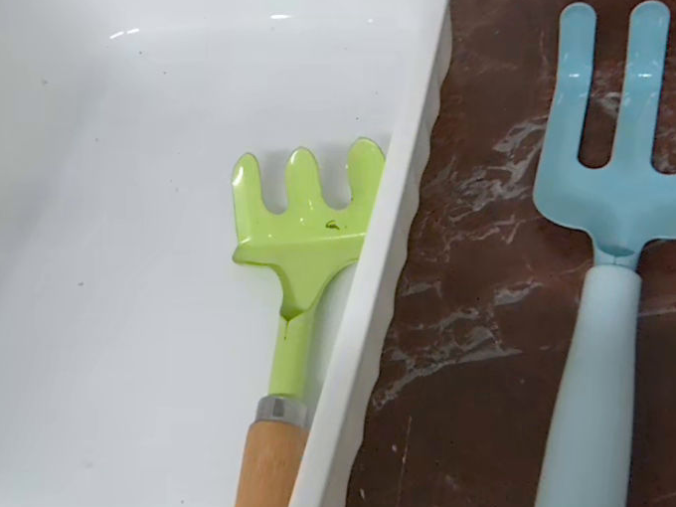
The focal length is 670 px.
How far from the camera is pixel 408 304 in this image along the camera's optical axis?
268 mm

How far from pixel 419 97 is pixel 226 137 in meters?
0.14

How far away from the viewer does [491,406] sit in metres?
0.24

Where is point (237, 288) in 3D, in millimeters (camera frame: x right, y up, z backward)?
(-44, -14, -289)

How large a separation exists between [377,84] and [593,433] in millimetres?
177

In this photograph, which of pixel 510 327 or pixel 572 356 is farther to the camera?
pixel 510 327

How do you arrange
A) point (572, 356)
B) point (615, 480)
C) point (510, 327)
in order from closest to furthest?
point (615, 480) < point (572, 356) < point (510, 327)

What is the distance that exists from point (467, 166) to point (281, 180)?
3.29 inches

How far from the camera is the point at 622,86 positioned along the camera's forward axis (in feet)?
0.92

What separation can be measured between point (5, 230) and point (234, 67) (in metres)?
0.14

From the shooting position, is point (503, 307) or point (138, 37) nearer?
point (503, 307)

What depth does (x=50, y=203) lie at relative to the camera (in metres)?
0.35

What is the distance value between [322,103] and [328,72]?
0.72 inches

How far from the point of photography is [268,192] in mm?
307

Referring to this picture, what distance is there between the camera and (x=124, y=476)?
26.4 cm

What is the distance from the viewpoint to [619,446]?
20.6cm

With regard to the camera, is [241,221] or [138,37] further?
[138,37]

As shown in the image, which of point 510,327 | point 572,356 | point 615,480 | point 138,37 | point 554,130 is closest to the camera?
point 615,480

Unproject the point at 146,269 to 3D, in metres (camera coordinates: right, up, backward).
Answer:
(-0.090, -0.007, -0.309)

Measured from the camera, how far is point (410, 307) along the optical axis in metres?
0.27

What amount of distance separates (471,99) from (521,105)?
0.073 feet

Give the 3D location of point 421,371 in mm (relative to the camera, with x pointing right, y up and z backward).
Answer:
(31, -41, -254)

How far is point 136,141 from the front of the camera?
0.35 meters
